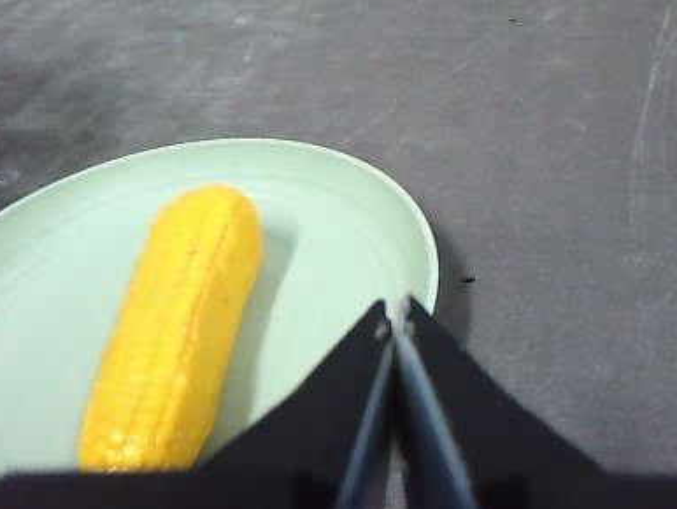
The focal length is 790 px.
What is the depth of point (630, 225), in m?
0.330
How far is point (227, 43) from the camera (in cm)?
52.7
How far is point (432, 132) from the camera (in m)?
0.408
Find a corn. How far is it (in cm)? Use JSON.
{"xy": [155, 397], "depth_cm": 23.2}
